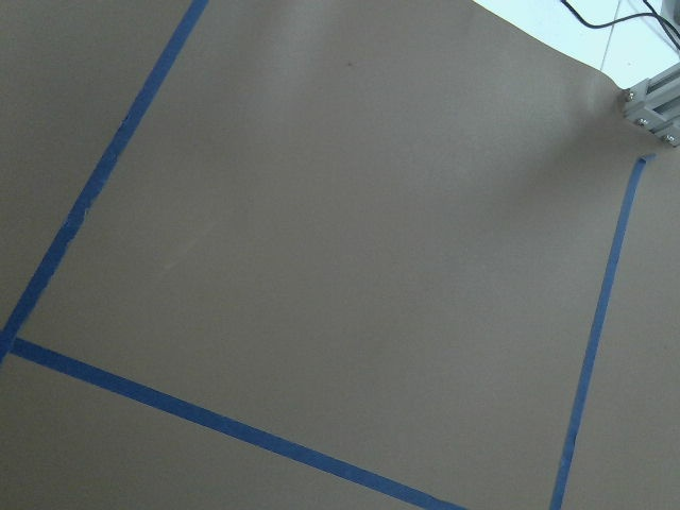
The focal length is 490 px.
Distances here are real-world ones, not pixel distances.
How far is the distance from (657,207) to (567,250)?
0.369 ft

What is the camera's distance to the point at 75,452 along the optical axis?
0.974ft

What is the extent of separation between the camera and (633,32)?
0.630 meters

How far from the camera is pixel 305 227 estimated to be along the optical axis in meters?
0.360

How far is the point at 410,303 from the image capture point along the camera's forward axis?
372 mm

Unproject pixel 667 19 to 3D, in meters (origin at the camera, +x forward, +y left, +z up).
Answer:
(0.653, -0.436, 0.318)

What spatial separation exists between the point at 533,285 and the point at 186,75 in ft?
1.028

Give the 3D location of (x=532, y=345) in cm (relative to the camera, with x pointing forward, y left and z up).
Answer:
(39.4, -15.3, -7.0)

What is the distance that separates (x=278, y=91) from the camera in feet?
1.221

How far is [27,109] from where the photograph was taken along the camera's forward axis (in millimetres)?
322

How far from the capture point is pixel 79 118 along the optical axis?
0.330m

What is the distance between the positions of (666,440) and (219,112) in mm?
450

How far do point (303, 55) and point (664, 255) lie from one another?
364mm

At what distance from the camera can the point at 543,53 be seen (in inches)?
17.66

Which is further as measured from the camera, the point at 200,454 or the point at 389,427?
the point at 389,427

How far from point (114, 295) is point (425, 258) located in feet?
0.728

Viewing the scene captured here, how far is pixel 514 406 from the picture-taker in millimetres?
381

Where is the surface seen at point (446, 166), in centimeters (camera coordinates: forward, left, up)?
(40.1, -8.6, 7.4)

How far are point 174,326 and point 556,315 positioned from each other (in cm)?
29.7

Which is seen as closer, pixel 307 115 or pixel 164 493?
pixel 164 493

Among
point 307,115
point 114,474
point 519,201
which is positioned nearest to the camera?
point 114,474

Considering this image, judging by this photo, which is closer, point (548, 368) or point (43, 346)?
point (43, 346)

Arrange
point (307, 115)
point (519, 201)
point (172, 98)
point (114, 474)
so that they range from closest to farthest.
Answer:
point (114, 474) < point (172, 98) < point (307, 115) < point (519, 201)
